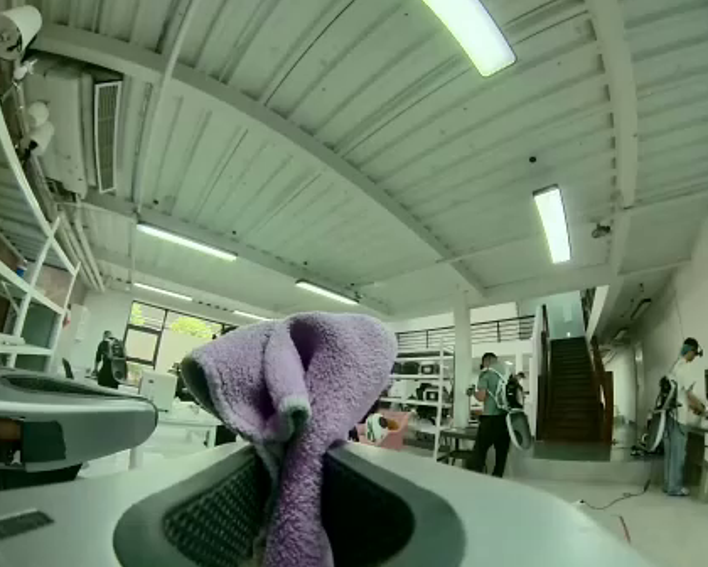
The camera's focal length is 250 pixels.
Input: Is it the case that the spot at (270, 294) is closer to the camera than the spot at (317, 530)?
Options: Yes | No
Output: No
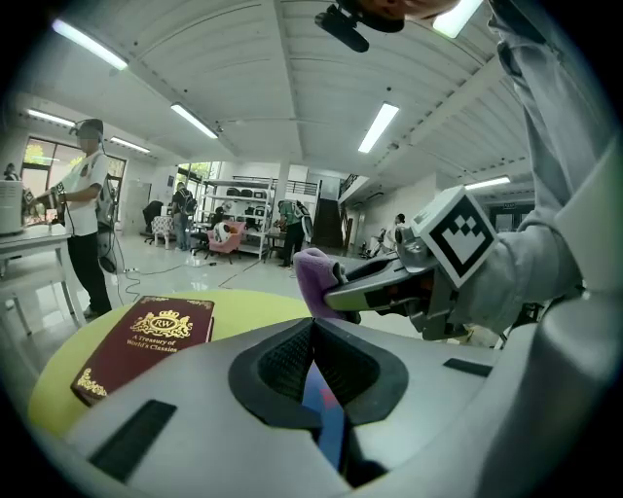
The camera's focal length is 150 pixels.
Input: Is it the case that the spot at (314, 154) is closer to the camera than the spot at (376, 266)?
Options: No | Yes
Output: No
